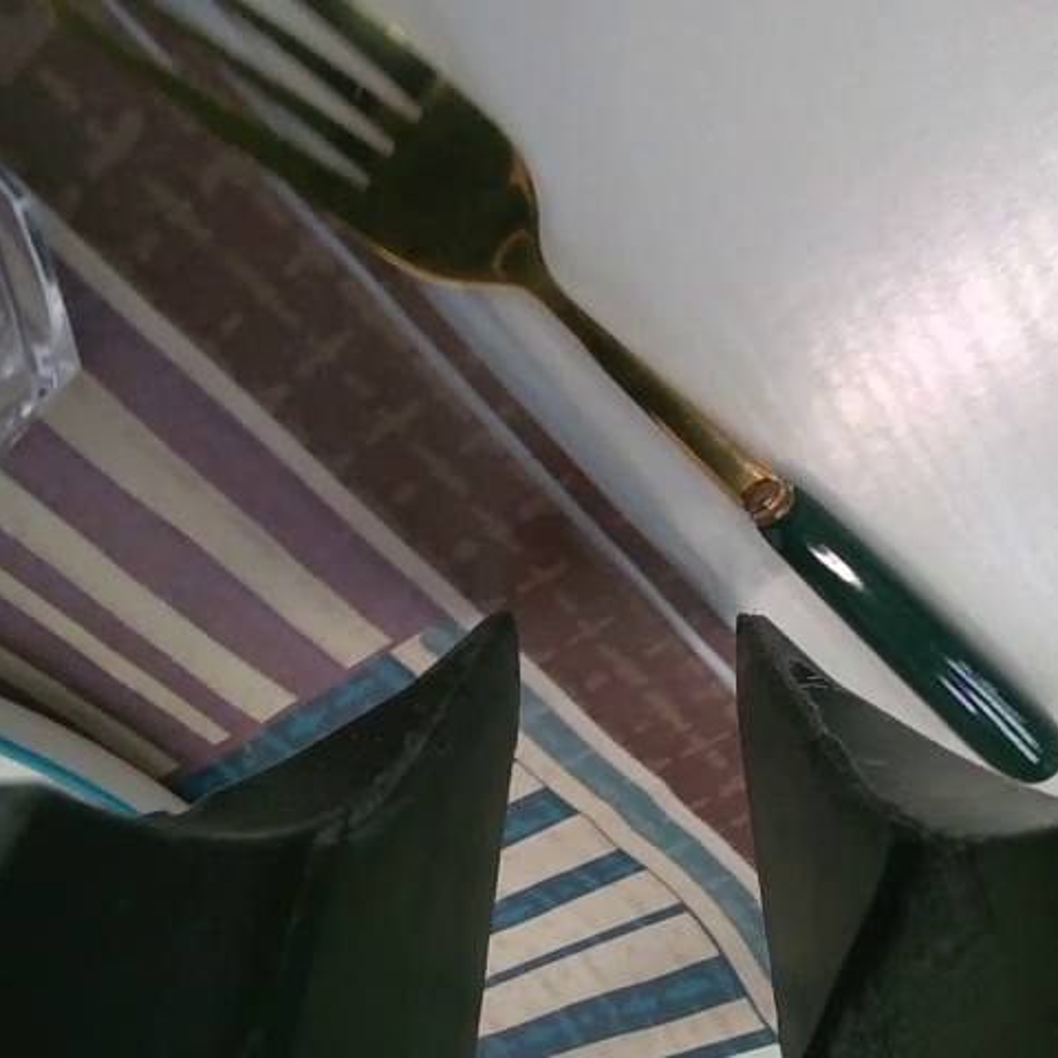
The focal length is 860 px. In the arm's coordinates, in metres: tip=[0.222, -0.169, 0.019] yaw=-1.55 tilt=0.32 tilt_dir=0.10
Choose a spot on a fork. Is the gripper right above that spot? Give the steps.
Fork: pixel (653, 397)
Spot straight below the gripper: (625, 615)
Gap right in the picture ≈ 0.005 m
Gap up in the picture ≈ 0.042 m
Picture right, in the arm's axes = (cos(yaw), sin(yaw)) = (cos(-1.55), sin(-1.55)) = (0.021, -1.000)
Picture up, in the arm's axes = (-sin(yaw), cos(yaw)) = (1.000, 0.021)
Move = gap right × picture right + gap up × picture up = 0.005 × (0.021, -1.000) + 0.042 × (1.000, 0.021) = (0.042, -0.004) m
New position = tip + move = (0.222, -0.169) + (0.042, -0.004) = (0.264, -0.173) m
Length of the move = √(0.042² + (-0.004)²) = 0.042 m
Lined up (within 0.02 m)? 0.042 ≥ 0.02, so no
